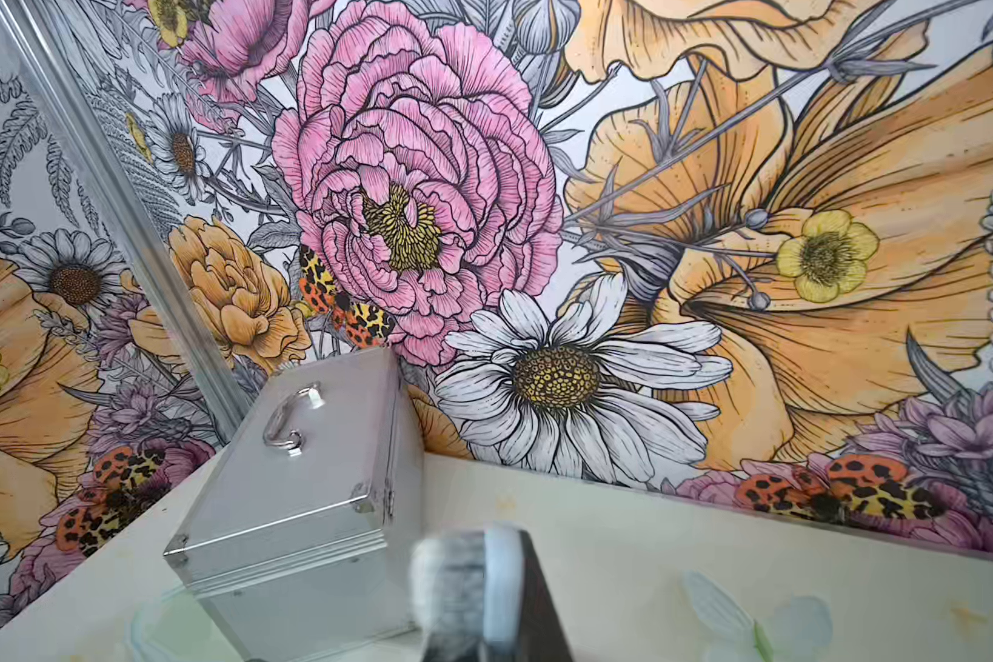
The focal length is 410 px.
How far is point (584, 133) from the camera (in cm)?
33.0
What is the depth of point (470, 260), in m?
0.426
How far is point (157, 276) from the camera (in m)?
0.642
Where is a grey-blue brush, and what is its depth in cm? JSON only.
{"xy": [484, 610], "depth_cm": 7.1}
